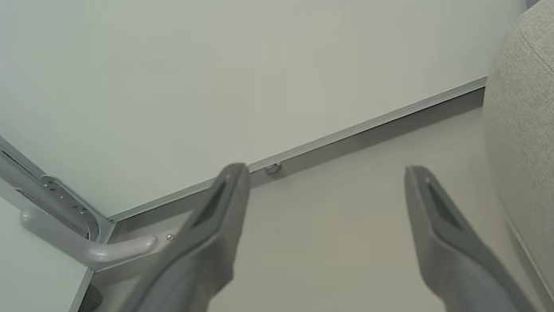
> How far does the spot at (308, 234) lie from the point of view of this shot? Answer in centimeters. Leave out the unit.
70.2
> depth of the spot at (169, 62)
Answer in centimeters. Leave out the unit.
64.9
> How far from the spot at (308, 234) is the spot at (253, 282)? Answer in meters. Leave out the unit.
0.125
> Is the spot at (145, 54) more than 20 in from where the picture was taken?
yep
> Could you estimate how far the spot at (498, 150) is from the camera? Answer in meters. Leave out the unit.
0.364
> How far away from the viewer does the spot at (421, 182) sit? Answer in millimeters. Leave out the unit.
97
